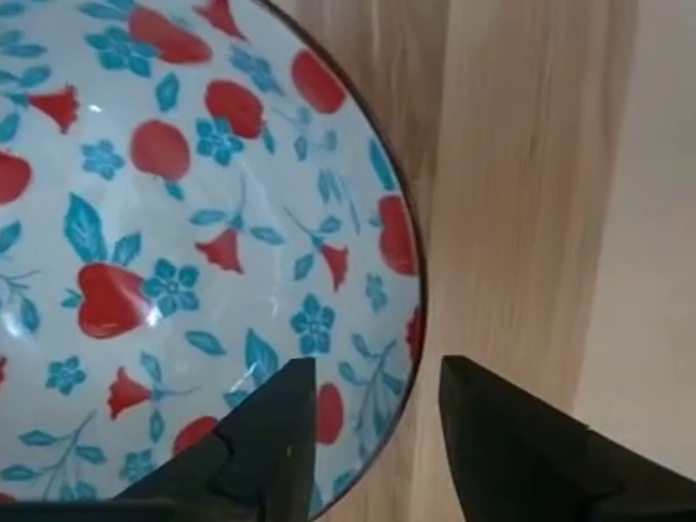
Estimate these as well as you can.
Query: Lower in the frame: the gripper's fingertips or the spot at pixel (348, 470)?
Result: the spot at pixel (348, 470)
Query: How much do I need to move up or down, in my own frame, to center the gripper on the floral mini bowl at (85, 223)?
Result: up: 21mm
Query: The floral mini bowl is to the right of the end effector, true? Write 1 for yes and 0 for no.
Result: 0
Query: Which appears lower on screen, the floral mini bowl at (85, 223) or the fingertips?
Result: the fingertips
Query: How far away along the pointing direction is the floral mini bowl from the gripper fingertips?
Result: 43mm
